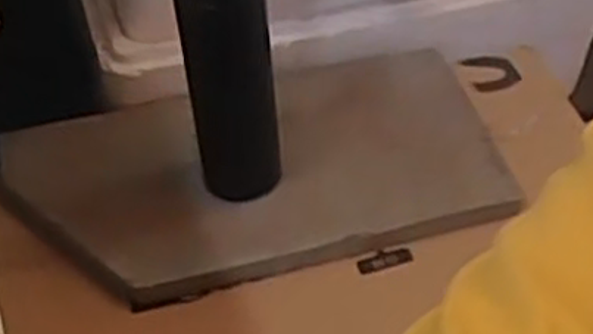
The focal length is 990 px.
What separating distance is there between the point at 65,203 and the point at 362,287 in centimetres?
24.1

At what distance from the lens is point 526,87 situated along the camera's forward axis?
866mm

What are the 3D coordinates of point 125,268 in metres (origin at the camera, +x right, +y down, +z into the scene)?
(-0.124, 0.074, 0.723)

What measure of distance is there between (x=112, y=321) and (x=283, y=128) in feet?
0.674

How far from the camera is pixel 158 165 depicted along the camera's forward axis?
787 millimetres

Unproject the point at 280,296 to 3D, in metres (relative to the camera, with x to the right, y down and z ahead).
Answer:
(-0.012, 0.094, 0.717)

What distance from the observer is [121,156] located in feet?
2.634

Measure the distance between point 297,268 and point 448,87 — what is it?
24.4cm

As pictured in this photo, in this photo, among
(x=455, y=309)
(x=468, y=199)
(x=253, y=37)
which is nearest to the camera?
(x=455, y=309)

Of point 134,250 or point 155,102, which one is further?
point 155,102

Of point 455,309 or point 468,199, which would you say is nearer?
point 455,309

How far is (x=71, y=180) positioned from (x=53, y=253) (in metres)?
0.071

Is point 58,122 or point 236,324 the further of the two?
point 58,122

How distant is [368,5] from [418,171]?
0.599 feet

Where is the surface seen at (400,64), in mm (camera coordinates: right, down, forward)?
(93, -91, 883)

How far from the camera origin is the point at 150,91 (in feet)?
2.748

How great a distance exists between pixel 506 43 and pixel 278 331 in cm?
37.0

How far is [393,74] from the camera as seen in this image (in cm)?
87.6

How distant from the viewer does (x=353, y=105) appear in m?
0.842

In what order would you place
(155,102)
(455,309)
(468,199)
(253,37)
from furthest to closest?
(155,102) → (468,199) → (253,37) → (455,309)

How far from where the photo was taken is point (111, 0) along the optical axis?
825mm

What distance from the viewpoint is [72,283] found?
2.364 ft

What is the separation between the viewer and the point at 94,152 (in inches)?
31.91
